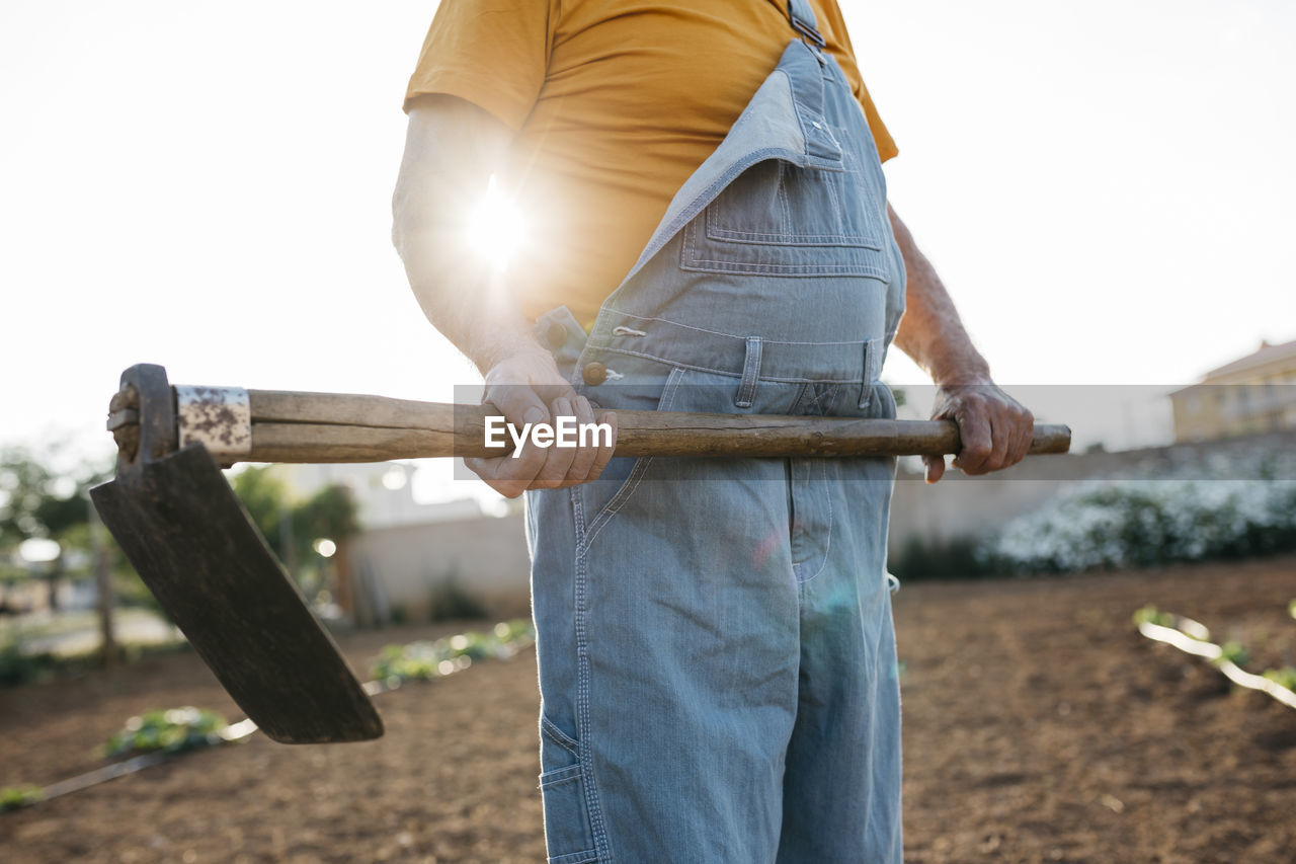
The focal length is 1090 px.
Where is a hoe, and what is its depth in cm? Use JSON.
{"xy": [332, 425], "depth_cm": 92.6}
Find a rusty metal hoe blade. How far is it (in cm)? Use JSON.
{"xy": [223, 577], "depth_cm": 87.5}
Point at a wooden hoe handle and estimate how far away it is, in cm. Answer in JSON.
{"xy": [637, 429], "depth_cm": 101.9}
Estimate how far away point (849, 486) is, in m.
1.20
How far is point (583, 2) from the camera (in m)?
1.11
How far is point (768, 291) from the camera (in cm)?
111.5
